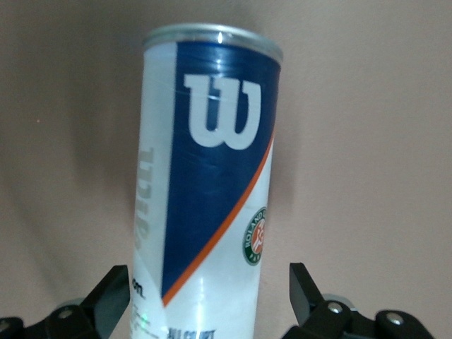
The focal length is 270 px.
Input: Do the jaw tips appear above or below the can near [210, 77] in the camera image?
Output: below
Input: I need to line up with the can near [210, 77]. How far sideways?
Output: right: 4 mm
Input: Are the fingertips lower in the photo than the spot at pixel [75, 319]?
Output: no
